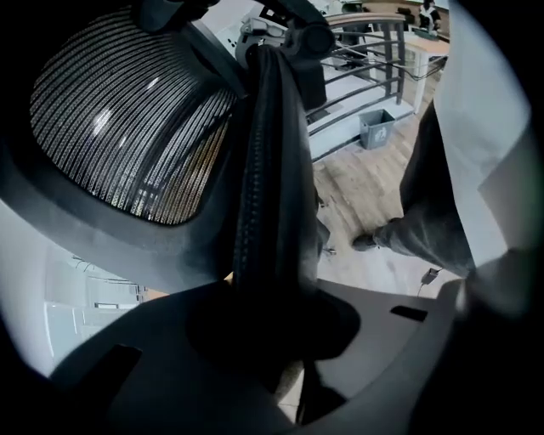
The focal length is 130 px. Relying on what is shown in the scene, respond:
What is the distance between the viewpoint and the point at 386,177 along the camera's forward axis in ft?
2.751

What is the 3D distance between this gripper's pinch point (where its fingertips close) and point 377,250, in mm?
1039

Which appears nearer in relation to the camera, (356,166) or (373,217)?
(373,217)

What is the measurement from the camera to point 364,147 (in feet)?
3.222

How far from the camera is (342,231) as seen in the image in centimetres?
92.5

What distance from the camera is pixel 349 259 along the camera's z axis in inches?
33.22

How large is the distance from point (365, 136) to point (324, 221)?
835 mm

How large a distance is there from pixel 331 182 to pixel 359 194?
0.260m

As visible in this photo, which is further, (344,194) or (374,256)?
(344,194)

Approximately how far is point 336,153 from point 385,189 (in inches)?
22.14

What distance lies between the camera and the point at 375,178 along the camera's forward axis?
884mm

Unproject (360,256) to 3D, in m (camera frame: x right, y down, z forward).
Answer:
(0.673, 0.316, 0.810)

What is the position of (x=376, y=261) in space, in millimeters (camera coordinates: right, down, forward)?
(775, 347, 740)

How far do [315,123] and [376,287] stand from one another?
59.11 inches

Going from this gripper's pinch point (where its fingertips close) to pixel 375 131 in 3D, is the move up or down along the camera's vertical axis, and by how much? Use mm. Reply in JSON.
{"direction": "up", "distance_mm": 715}

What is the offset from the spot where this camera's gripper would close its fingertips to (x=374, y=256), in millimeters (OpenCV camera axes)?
(754, 258, 650)

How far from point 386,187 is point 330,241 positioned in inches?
25.84

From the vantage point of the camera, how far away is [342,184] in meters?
1.014

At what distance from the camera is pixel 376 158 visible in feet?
2.965

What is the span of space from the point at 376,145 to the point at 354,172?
36.2 cm

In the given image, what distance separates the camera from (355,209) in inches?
36.04

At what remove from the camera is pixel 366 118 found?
79.1 centimetres

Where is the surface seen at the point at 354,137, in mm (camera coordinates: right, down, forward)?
(844, -763, 1028)
